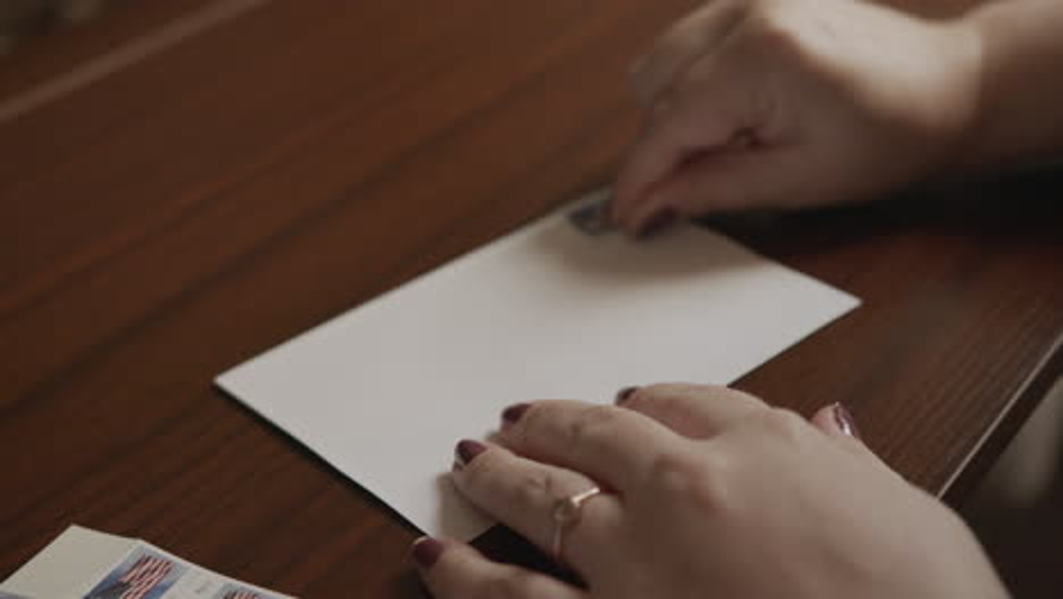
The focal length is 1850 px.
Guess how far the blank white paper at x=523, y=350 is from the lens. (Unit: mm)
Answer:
Its depth is about 621mm.
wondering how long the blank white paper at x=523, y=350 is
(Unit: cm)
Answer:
Roughly 20.0cm.
